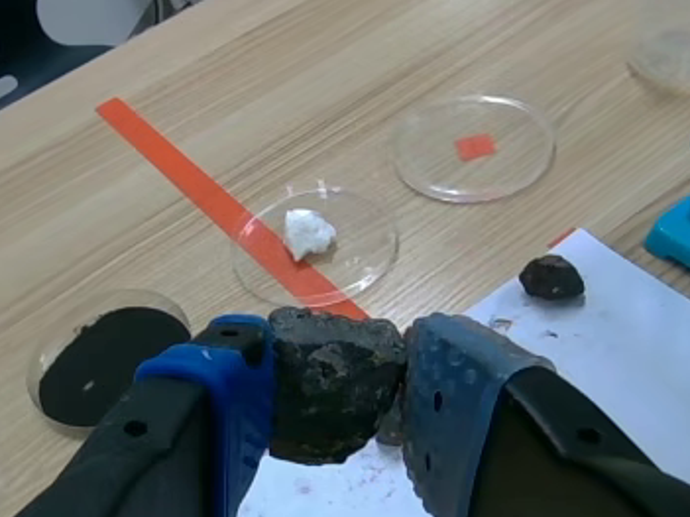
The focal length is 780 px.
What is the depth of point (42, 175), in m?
0.52
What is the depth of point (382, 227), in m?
0.43
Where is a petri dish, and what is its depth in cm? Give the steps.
Location: (472, 150)
Opposite edges: (394, 148), (553, 148)
Span in pixels = 553 - 394 = 159 px
Physical span ≈ 9.1 cm
Depth = focal length × physical span / span in pixels = 780 × 9.1 / 159 = 44.6 cm
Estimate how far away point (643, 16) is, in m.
0.44
